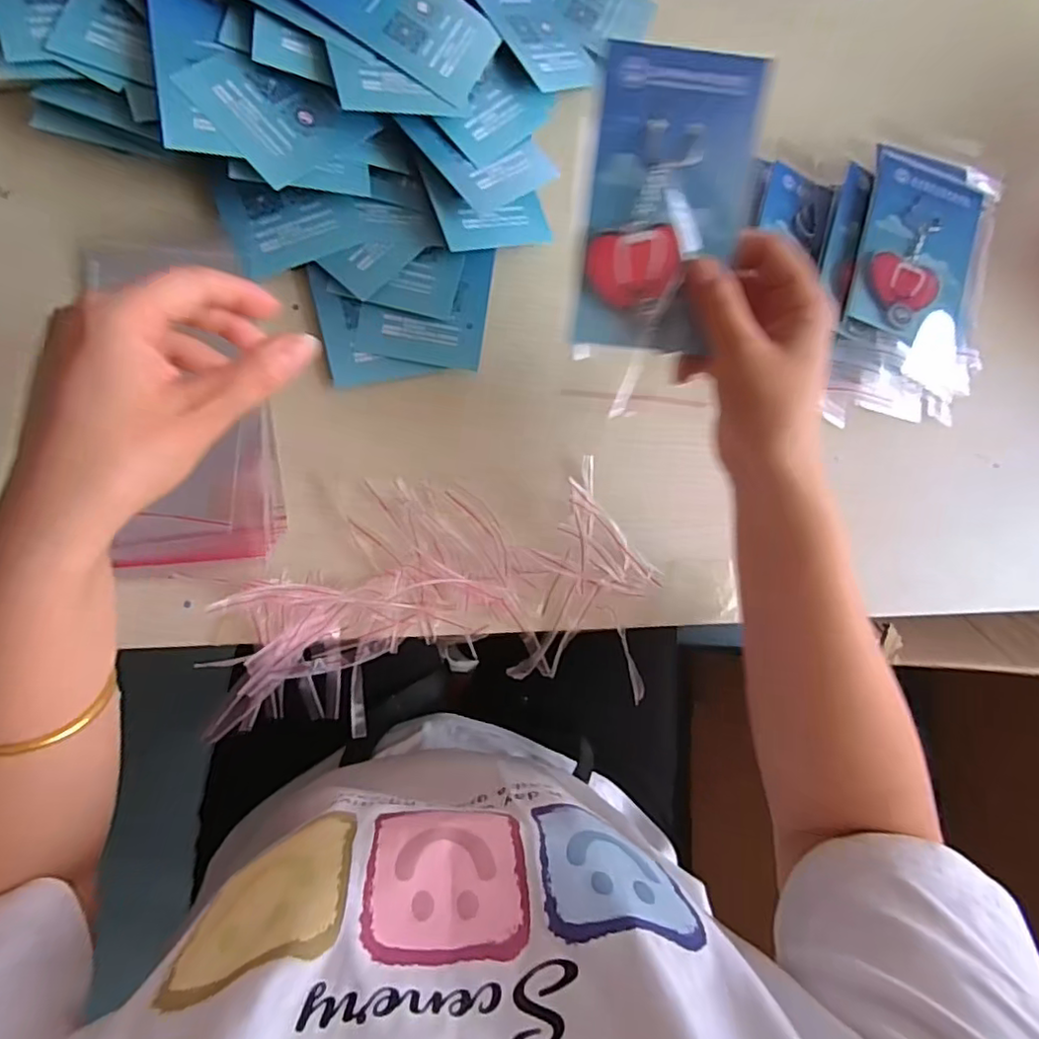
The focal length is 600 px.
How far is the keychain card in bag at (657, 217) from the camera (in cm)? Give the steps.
Edges: (695, 48), (655, 353)
Actual size ≈ 15.4 cm
Size in the image = √((695 - 655)² + (353 - 48)²) = 308 px
Distance from the camera = focal length × actual size / size in the image = 600 × 15.4 / 308 = 30.0 cm
